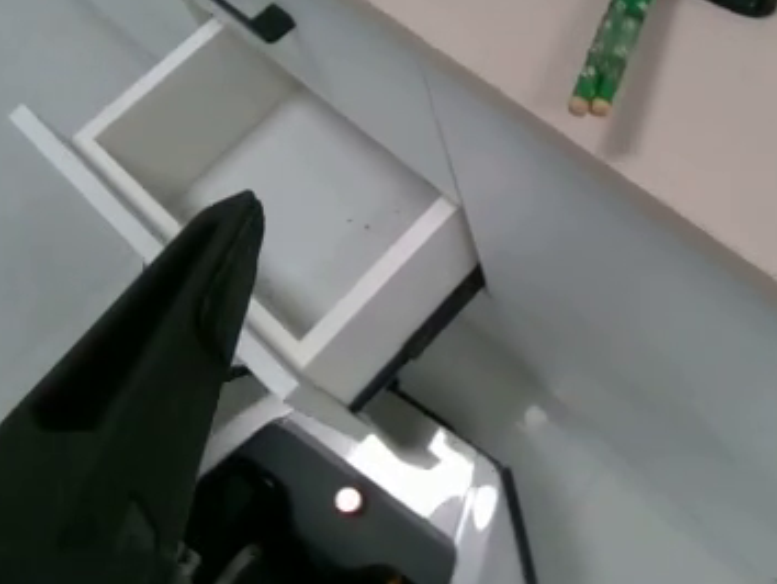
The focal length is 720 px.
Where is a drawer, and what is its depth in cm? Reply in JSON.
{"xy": [218, 130], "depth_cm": 74.5}
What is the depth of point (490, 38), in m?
0.265
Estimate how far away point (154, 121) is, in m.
0.679
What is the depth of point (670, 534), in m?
0.898
